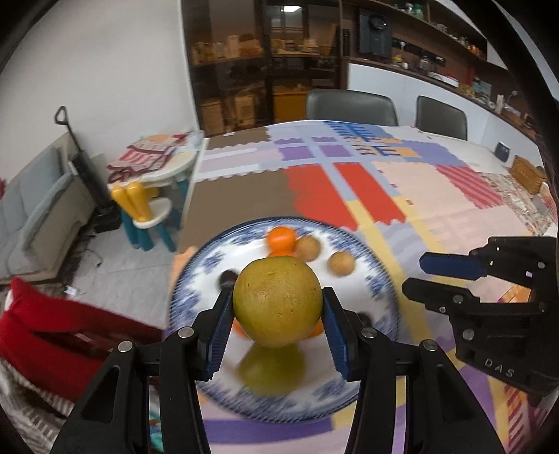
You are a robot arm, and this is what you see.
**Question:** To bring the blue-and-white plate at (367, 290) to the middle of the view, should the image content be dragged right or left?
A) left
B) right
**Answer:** A

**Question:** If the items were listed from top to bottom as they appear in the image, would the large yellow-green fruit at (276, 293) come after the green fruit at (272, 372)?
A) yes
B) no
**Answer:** B

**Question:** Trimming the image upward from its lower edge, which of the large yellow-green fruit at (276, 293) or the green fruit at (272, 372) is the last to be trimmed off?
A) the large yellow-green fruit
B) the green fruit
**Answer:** A

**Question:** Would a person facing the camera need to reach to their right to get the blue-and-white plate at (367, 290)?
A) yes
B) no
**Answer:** B

